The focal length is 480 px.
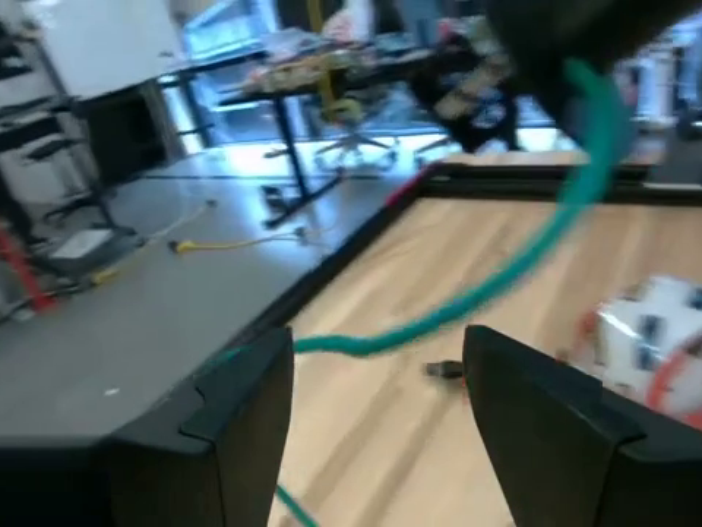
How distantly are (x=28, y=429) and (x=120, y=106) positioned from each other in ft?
10.692

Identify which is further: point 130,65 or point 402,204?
point 130,65

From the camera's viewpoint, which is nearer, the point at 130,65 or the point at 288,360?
the point at 288,360

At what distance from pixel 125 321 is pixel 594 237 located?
2335mm

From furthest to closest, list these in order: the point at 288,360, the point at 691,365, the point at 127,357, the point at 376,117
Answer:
1. the point at 376,117
2. the point at 127,357
3. the point at 691,365
4. the point at 288,360

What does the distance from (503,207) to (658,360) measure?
0.391 meters

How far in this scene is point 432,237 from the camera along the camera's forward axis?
596 millimetres

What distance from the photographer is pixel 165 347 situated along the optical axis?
2.050 meters

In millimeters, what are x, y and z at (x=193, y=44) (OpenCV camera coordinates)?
(-1394, -1935, 4120)

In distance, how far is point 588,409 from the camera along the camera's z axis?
0.217 ft

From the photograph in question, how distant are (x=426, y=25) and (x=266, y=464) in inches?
96.75

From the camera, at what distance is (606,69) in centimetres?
11.1

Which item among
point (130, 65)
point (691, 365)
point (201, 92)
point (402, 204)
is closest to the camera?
point (691, 365)

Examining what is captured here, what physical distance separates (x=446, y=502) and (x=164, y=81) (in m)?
4.726

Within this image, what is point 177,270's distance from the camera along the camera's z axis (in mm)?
2775

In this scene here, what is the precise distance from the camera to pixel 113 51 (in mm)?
3773

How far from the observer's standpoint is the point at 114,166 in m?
4.216

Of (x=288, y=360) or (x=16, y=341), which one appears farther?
(x=16, y=341)

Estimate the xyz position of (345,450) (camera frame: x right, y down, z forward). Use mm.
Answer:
(-4, 136, 343)

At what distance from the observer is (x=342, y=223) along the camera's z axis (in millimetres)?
2812

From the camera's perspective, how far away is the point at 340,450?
34.4 cm

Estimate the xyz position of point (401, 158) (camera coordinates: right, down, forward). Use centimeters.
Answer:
(36.6, -76.9, 352.4)

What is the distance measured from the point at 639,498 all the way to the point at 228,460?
0.159ft
